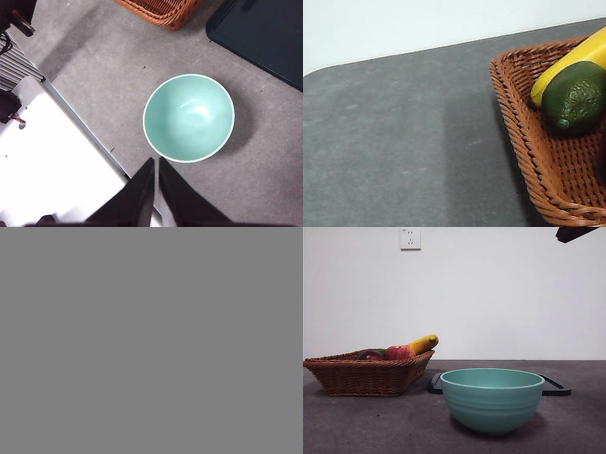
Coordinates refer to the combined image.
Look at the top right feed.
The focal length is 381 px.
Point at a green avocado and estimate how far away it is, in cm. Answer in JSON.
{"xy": [577, 95], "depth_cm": 32.7}
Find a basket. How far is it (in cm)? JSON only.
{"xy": [567, 190], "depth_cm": 29.8}
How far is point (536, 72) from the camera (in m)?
0.431
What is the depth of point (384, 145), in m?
0.432
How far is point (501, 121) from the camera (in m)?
0.426
